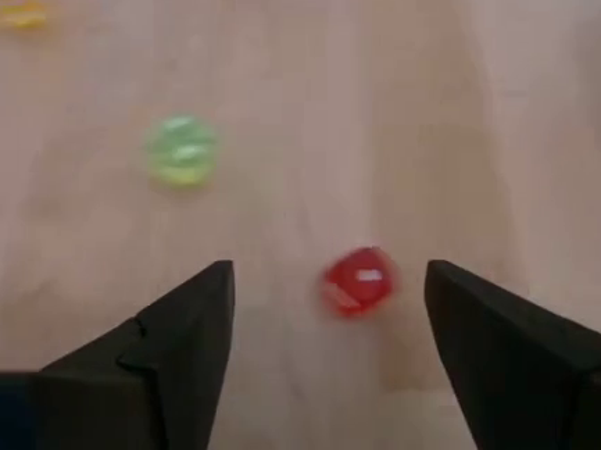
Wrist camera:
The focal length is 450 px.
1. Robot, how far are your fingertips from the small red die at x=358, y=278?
0.009 metres
